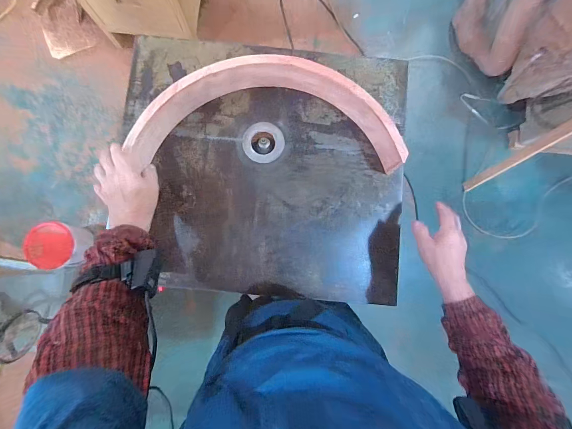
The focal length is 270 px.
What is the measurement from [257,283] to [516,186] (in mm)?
1572

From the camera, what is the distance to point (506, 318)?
64.43 inches

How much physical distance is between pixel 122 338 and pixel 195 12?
154.1 cm

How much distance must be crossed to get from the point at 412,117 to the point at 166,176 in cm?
138.1

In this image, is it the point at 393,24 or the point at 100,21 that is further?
the point at 393,24

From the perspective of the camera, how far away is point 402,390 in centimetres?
29.9

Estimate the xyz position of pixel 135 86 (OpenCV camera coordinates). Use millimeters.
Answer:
(-345, -293, 630)

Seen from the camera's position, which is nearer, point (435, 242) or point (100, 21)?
point (435, 242)

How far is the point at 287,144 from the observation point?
0.623 metres

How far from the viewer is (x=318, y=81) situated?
0.579 m

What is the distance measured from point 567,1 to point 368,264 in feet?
4.745

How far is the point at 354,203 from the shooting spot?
0.612 meters

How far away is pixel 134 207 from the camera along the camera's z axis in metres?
0.471

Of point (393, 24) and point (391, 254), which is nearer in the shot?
point (391, 254)

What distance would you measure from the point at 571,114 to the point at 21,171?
101.94 inches

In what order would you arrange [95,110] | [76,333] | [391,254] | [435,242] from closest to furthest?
[76,333], [435,242], [391,254], [95,110]

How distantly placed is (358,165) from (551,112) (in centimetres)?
125.6

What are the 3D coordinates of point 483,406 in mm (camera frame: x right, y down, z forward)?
(271, 262, 375)

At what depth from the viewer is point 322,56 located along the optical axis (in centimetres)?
62.5

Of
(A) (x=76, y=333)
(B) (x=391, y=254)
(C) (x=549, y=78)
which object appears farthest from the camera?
(C) (x=549, y=78)

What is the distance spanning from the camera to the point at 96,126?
4.712ft

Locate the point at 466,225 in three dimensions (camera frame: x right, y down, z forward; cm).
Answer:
(101.5, 6.4, 154.5)

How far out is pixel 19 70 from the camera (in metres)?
1.506
